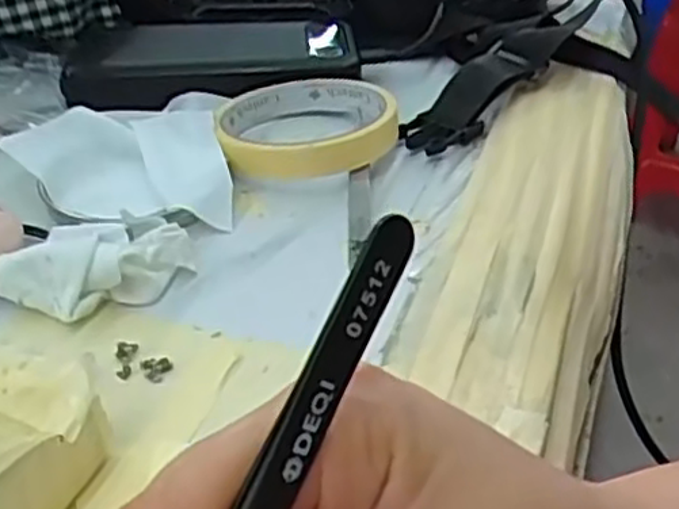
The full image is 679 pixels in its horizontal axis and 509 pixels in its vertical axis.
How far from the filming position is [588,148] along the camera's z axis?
16.19 inches

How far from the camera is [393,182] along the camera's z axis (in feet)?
1.30

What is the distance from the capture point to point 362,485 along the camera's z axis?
147 mm

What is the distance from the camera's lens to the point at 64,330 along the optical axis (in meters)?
0.30

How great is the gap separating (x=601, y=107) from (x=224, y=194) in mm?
214

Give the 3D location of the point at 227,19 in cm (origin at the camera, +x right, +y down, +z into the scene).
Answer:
(-6.9, -14.5, 52.9)

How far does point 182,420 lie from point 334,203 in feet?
0.46

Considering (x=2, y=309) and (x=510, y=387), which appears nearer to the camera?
(x=510, y=387)

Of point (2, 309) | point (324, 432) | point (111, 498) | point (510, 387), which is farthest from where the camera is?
point (2, 309)

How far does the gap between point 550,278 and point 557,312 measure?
1.7cm

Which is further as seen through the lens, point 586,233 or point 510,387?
point 586,233

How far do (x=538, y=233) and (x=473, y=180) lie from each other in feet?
0.18

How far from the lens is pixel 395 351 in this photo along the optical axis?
29.2 centimetres

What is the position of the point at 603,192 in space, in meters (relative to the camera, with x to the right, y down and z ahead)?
(0.119, -0.028, 0.386)

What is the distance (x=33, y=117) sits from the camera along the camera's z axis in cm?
43.1

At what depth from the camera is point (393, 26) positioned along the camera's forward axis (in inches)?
22.86

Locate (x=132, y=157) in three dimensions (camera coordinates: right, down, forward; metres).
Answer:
(-0.097, -0.046, 0.405)

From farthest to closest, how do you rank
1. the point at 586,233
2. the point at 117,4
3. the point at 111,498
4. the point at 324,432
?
the point at 117,4
the point at 586,233
the point at 111,498
the point at 324,432

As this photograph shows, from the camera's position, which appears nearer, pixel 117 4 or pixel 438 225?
pixel 438 225

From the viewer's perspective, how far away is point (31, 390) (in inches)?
9.04

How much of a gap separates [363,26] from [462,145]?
0.545 ft

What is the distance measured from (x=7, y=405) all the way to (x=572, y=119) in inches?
12.31

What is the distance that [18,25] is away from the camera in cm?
48.0
